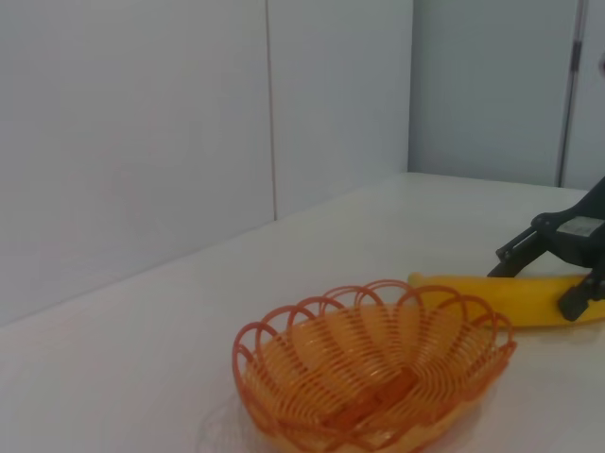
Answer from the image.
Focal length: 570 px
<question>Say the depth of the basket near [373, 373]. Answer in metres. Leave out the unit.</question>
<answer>0.355</answer>
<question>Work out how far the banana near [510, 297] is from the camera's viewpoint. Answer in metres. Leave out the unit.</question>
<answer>0.421</answer>
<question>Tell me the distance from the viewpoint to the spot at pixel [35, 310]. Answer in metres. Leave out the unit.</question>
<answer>0.474</answer>
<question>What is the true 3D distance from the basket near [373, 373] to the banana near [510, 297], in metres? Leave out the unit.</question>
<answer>0.132</answer>
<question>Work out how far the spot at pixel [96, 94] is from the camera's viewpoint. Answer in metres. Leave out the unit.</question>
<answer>0.476</answer>
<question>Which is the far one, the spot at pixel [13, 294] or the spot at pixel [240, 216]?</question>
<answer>spot at pixel [240, 216]</answer>
